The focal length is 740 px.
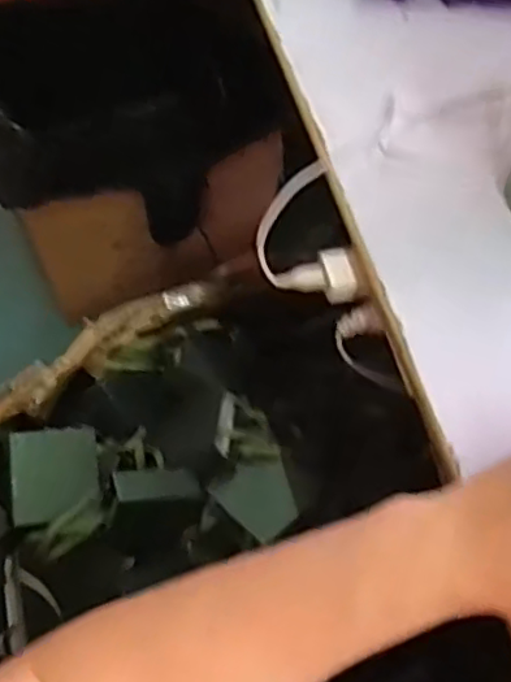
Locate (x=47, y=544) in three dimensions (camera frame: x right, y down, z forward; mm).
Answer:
(-198, 194, 690)

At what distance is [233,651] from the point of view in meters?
0.320

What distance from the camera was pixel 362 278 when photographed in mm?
561

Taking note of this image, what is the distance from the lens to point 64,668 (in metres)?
0.321

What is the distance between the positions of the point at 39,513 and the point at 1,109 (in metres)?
0.606

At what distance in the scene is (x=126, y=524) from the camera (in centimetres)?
72.3

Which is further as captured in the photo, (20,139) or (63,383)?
(20,139)

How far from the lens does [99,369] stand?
33.51 inches

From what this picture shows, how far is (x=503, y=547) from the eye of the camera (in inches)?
12.61

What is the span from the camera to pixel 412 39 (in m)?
0.704

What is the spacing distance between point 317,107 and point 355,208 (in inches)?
4.36

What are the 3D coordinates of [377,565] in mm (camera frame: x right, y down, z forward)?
(52, 97, 324)

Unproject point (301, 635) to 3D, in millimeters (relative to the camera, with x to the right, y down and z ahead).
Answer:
(19, 128, 323)

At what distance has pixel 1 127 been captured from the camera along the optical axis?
1.038m

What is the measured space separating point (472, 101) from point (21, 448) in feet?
1.712

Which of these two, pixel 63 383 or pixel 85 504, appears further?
pixel 63 383

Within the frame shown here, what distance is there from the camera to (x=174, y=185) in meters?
1.204

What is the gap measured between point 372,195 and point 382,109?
9.9 cm

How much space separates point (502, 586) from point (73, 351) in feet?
2.045

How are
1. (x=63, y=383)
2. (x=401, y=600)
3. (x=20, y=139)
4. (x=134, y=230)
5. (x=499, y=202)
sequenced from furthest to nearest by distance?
1. (x=134, y=230)
2. (x=20, y=139)
3. (x=63, y=383)
4. (x=499, y=202)
5. (x=401, y=600)

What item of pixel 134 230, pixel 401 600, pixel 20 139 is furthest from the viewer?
pixel 134 230

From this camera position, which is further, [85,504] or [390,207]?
[85,504]
